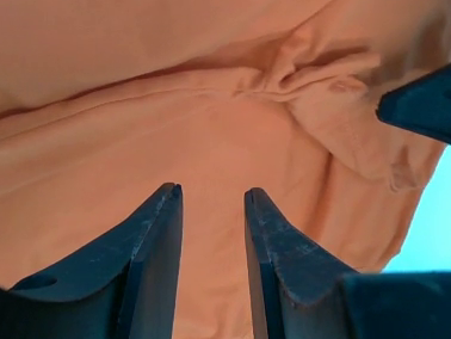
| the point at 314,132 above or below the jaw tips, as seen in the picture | Above. |
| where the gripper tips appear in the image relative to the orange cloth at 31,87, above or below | Below. |
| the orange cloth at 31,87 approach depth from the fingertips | 0.040 metres. |
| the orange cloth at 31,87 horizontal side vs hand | Left. |
